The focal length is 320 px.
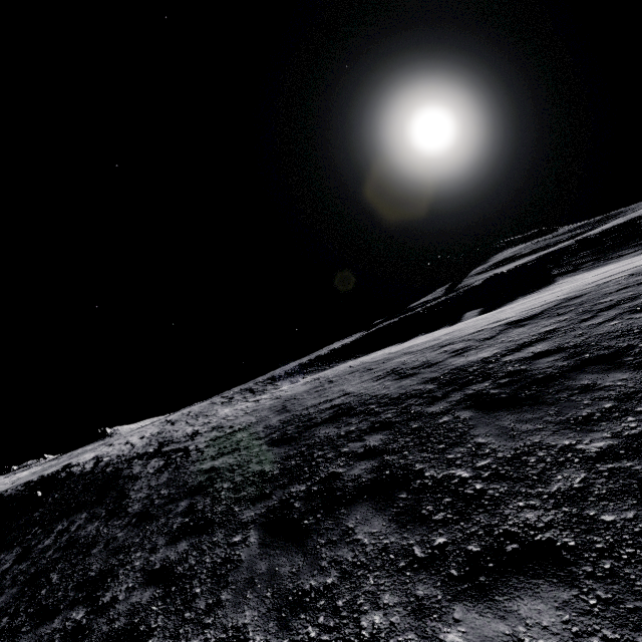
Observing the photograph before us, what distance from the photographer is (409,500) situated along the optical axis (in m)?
4.26

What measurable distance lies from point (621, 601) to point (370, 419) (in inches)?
214

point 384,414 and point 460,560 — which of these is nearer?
point 460,560

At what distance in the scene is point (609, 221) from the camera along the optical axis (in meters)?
46.8

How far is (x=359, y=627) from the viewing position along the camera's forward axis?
2.94 metres

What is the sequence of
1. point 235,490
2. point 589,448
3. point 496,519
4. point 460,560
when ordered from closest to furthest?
1. point 460,560
2. point 496,519
3. point 589,448
4. point 235,490

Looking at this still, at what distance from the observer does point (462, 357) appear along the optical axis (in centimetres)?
895

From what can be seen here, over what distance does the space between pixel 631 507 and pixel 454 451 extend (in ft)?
7.09

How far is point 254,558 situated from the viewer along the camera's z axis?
15.2 ft

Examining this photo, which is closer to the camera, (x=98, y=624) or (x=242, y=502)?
(x=98, y=624)

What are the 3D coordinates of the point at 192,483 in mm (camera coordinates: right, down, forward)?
(-3680, 4625, 9164)

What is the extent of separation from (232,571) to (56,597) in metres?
4.71

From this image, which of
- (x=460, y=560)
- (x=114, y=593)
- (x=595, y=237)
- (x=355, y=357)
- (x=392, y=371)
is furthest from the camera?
(x=595, y=237)

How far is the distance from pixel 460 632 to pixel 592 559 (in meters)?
1.20

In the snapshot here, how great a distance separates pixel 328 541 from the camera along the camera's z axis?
4.24 metres

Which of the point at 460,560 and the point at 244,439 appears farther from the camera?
the point at 244,439

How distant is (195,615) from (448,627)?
3301mm

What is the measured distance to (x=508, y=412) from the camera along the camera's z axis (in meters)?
5.15

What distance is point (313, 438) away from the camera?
809 centimetres

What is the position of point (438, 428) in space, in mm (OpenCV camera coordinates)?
(2091, 1913, 5695)

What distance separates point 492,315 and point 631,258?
10.5 m

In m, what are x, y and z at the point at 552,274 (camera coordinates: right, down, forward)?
(16.71, -3.37, 23.20)

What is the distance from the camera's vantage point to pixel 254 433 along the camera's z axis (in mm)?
11586
